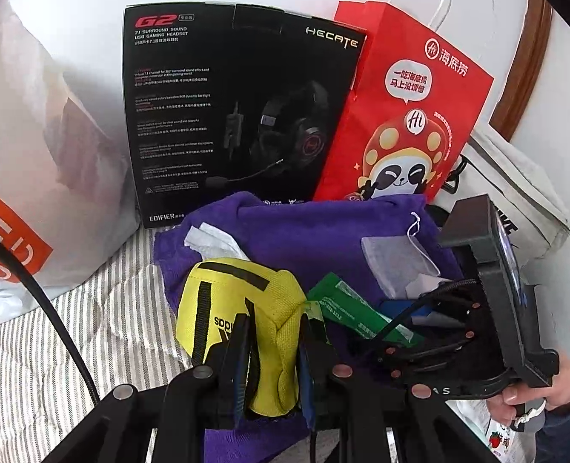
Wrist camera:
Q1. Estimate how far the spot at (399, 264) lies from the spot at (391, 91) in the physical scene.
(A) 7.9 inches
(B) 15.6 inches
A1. (A) 7.9 inches

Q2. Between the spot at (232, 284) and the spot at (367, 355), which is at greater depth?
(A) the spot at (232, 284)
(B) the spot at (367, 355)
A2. (B) the spot at (367, 355)

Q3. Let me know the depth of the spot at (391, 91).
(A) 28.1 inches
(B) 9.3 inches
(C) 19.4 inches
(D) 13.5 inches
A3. (B) 9.3 inches

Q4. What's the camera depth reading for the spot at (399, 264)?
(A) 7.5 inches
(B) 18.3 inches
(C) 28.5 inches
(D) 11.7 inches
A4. (D) 11.7 inches

